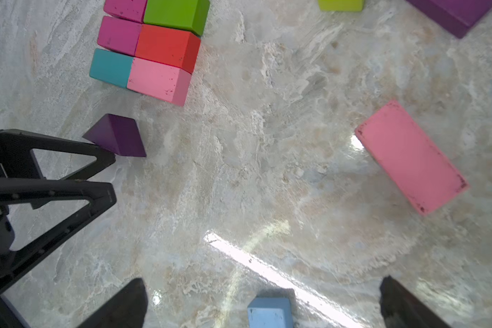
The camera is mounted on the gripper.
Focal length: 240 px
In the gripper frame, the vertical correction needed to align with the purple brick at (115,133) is 0.7 cm up.
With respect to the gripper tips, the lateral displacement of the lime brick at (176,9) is 8.1 cm left.
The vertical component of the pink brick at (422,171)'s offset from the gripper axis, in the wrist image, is 1.9 cm up.
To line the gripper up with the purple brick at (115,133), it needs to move 14.0 cm left.
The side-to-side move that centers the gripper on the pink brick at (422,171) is 8.8 cm right.
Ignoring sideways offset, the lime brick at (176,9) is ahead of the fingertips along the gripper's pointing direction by 17.7 cm.
